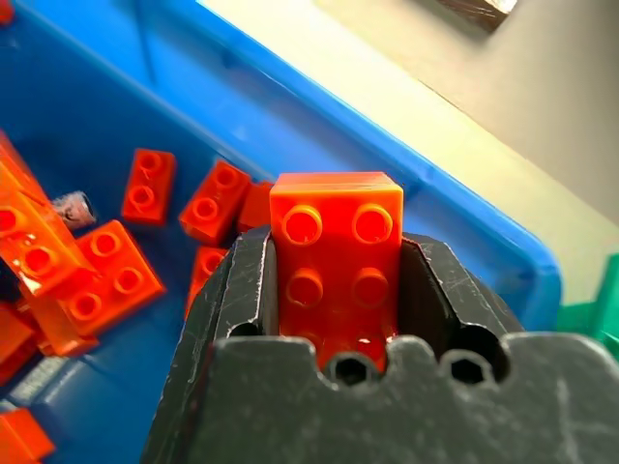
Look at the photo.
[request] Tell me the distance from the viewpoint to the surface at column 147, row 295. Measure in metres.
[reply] 0.140 metres
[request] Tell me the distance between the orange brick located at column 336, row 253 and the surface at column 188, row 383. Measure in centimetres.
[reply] 4.3 centimetres
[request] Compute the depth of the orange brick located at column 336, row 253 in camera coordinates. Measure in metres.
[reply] 0.090 metres
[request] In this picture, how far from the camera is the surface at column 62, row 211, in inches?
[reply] 6.0 inches
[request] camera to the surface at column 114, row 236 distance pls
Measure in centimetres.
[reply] 14.2 centimetres
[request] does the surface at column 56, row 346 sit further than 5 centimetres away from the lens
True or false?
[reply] true
